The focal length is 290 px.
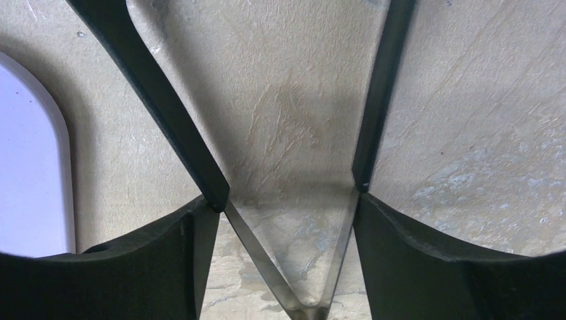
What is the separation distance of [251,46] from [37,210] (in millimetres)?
144

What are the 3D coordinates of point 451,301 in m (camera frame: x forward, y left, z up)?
(0.061, -0.035, -0.029)

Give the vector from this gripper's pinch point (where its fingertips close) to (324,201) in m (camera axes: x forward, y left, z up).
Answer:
(0.005, -0.021, -0.004)

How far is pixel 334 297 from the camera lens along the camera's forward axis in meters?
0.190

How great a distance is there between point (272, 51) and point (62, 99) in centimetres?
9.7

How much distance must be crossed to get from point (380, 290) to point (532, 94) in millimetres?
109

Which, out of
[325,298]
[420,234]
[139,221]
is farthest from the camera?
[325,298]

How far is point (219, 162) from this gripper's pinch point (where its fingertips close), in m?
0.037

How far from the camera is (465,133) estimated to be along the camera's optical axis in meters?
0.136

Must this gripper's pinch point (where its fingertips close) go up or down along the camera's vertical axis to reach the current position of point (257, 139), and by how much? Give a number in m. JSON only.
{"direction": "up", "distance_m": 0.027}

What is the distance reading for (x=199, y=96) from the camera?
5.05 inches

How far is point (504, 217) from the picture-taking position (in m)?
0.159

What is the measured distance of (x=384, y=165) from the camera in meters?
0.144

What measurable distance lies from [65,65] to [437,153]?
17.3cm

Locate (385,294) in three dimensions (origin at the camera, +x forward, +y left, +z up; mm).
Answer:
(101, -34, -45)

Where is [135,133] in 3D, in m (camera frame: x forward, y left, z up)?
(0.137, 0.073, 0.015)

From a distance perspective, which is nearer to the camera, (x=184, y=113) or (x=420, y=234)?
(x=420, y=234)

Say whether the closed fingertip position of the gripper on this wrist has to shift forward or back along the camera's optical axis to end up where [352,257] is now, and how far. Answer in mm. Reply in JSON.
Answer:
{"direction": "forward", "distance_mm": 23}

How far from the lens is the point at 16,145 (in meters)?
0.136

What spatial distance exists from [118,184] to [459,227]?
0.613 ft

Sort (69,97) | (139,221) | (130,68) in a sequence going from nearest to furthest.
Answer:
(130,68) → (69,97) → (139,221)

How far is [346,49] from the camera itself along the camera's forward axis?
0.119 metres

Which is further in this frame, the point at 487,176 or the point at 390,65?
the point at 487,176

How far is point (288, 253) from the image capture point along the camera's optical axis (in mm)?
172

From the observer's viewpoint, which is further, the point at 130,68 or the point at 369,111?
the point at 369,111

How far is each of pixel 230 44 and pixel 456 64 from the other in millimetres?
95

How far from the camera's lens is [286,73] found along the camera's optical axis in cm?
12.4
